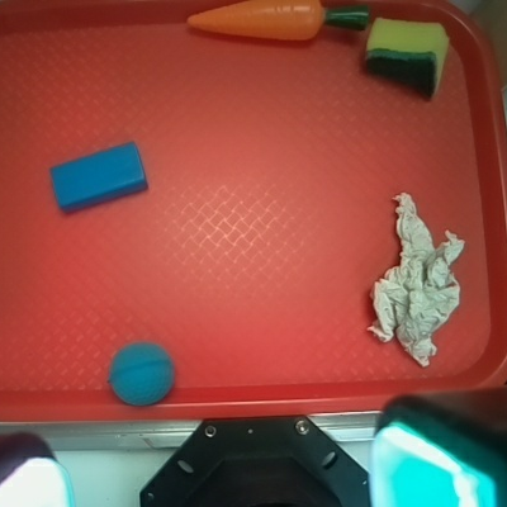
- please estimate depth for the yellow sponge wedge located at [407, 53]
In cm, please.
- Looks like 29.4 cm.
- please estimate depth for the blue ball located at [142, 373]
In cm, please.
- Looks like 26.5 cm.
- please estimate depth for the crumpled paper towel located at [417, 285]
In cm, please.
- Looks like 27.8 cm.
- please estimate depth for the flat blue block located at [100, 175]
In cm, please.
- Looks like 29.2 cm.
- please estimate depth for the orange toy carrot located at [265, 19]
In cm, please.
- Looks like 29.8 cm.
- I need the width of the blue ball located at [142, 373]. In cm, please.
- roughly 4.2 cm
